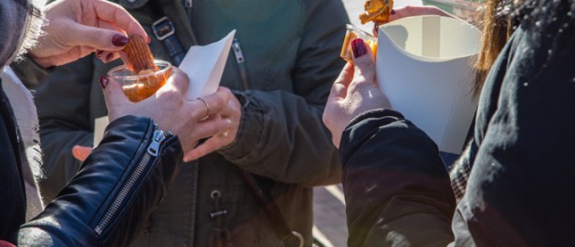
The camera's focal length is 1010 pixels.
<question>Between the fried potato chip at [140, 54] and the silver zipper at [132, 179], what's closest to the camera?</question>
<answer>silver zipper</answer>
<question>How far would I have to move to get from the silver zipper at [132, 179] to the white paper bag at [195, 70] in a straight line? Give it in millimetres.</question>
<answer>276</answer>
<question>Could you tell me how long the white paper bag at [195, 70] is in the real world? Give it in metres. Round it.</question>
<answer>0.21</answer>
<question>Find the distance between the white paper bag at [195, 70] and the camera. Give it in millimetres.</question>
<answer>1222</answer>
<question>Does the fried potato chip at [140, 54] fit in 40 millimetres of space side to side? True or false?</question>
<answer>true</answer>
